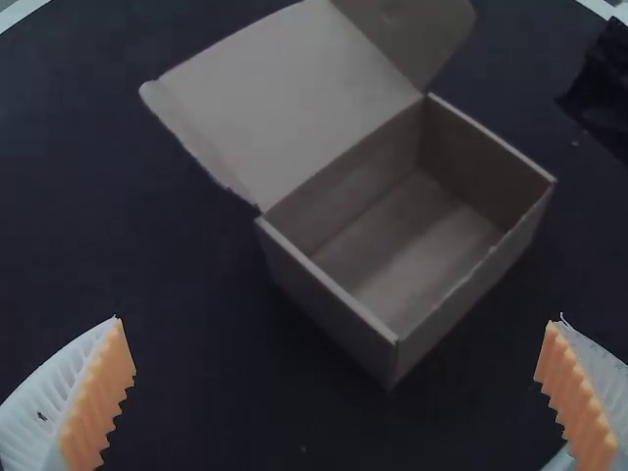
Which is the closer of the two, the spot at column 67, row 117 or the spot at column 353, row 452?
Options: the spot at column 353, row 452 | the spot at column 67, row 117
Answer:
the spot at column 353, row 452
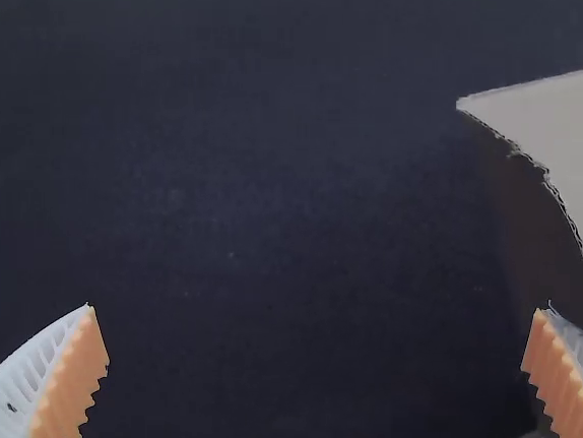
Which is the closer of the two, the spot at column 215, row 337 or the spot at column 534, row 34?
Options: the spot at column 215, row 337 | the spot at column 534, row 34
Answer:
the spot at column 215, row 337
